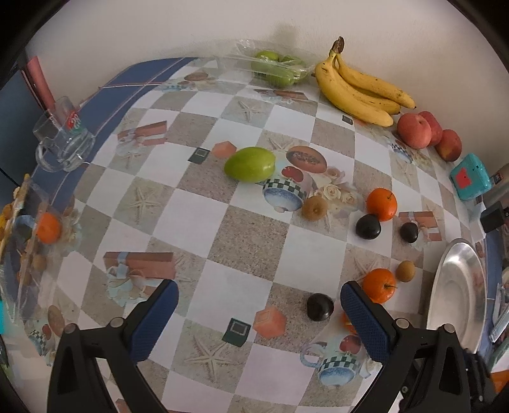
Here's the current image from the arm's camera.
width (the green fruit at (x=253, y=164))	5.1 cm
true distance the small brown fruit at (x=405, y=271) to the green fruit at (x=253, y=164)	20.6 cm
